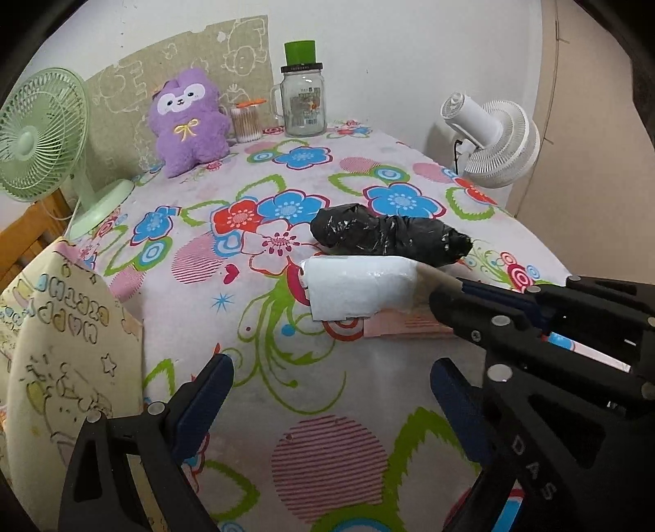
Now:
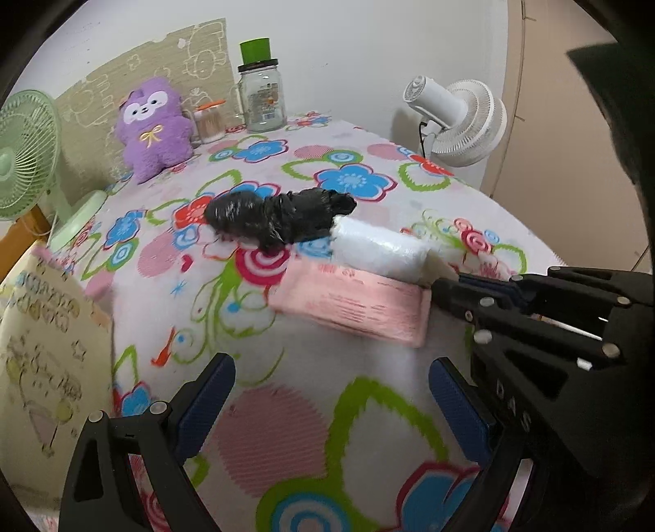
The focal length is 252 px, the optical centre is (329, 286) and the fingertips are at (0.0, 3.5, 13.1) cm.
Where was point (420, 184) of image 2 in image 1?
[467, 212]
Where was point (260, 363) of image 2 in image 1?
[320, 393]
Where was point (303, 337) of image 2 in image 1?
[364, 367]
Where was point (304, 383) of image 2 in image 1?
[366, 414]
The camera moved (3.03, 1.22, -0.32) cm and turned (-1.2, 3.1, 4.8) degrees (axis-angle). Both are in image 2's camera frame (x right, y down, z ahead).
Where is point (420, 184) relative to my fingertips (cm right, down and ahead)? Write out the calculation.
Same point in image 1: (467, 212)
Lens distortion: too large to triangulate
Depth ≈ 23.7 cm
Right of the camera ≈ 9.5 cm
Down from the camera ≈ -10.6 cm
Offset = (right, down, depth) - fingertips = (9.5, -10.6, 23.7) - (0.0, 3.5, 13.1) = (9.5, -14.1, 10.6) cm
Would closing now pinch that exact spot? no
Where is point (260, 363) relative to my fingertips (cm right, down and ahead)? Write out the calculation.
Same point in image 1: (320, 393)
Lens distortion: too large to triangulate
Depth ≈ 13.0 cm
Right of the camera ≈ -3.8 cm
Down from the camera ≈ 4.2 cm
Offset = (right, down, depth) - fingertips = (-3.8, 4.2, 13.0) - (0.0, 3.5, 13.1) = (-3.8, 0.7, -0.1) cm
Would closing now pinch that exact spot? maybe
